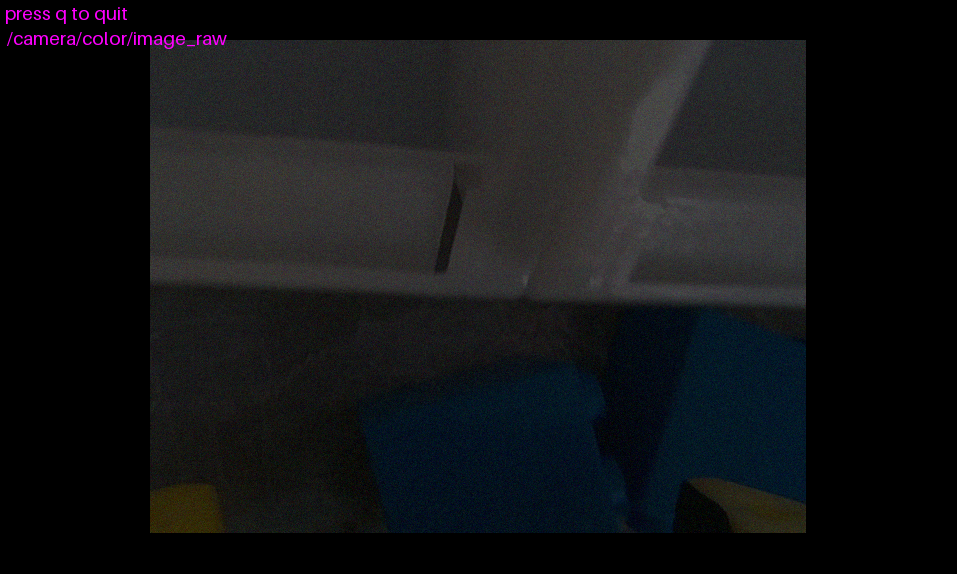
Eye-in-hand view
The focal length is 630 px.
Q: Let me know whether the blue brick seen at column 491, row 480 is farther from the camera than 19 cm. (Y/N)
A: N.
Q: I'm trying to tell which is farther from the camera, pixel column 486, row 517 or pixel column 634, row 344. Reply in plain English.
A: Between pixel column 486, row 517 and pixel column 634, row 344, the one lying at greater depth is pixel column 634, row 344.
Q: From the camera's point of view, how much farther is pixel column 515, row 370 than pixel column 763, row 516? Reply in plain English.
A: Relative to the camera, pixel column 515, row 370 is deeper than pixel column 763, row 516 by 4.1 cm.
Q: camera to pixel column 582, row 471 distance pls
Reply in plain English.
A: Pixel column 582, row 471 has a depth from the camera of 11.0 cm.
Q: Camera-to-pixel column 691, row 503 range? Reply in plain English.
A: Pixel column 691, row 503 has a depth from the camera of 8.9 cm.
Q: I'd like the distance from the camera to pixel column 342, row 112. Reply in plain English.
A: The z-distance from the camera to pixel column 342, row 112 is 13.4 cm.
